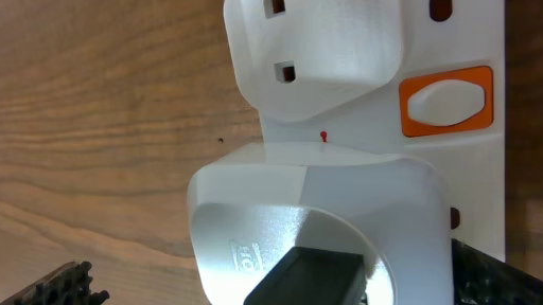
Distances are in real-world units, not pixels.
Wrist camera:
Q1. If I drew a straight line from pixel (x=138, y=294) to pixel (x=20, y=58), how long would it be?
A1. 165 millimeters

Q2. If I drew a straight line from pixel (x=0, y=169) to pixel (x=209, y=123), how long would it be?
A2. 212 millimeters

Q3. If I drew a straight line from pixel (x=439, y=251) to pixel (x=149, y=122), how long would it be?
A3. 139 millimeters

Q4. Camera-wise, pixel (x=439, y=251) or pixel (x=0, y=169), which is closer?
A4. pixel (x=439, y=251)

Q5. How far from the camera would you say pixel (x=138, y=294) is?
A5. 219 millimeters

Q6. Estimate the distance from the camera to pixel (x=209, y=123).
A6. 151 millimeters

